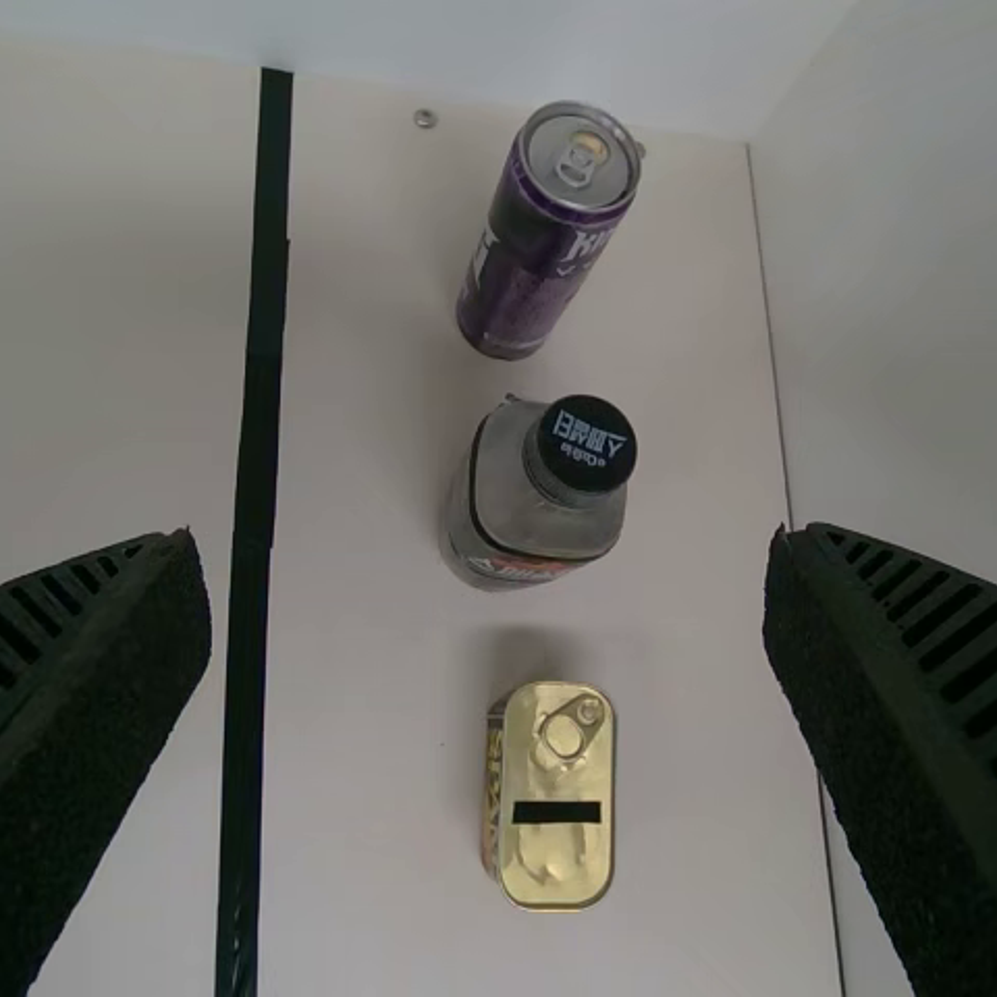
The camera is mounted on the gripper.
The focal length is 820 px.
[INFO] the can at (570, 181) width (real): 54 mm
[INFO] the bottle at (536, 499) distance from the can at (570, 181): 138 mm
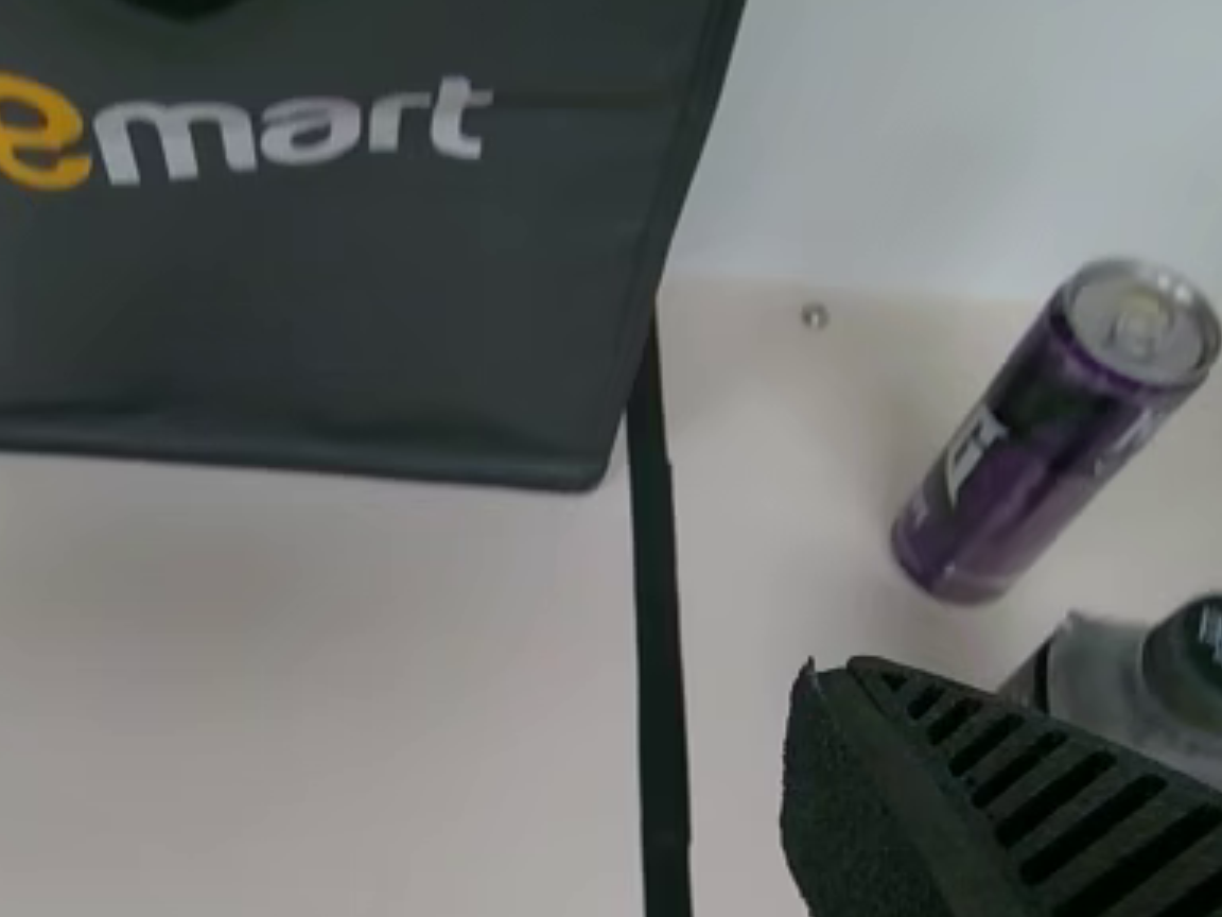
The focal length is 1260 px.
[INFO] the purple can width (real): 53 mm
[INFO] the bottle at (1191, 689) distance from the purple can at (1128, 332): 140 mm
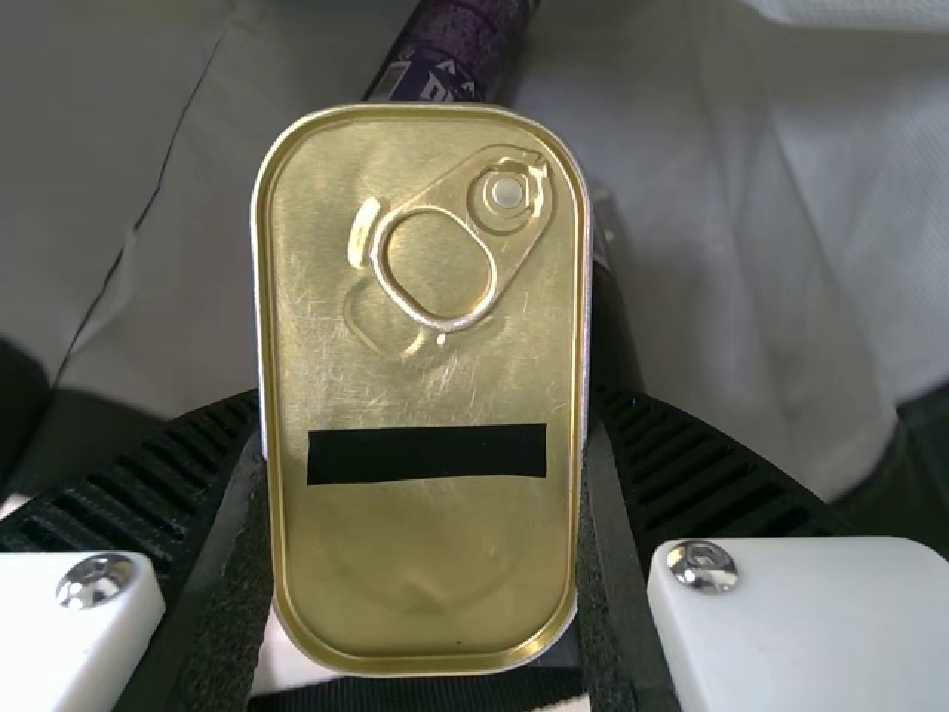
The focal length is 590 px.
[INFO] the tin at (420, 230) width (real): 53 mm
